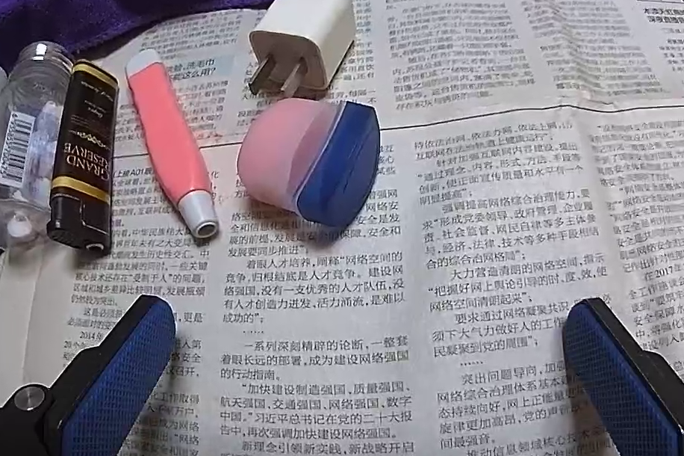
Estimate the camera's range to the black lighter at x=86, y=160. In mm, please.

133mm

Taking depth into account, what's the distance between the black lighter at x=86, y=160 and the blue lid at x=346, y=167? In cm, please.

9.0cm

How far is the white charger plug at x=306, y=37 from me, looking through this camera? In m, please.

0.135m

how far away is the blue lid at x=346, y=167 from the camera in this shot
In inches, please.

4.6in

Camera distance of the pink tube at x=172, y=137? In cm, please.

13.8cm

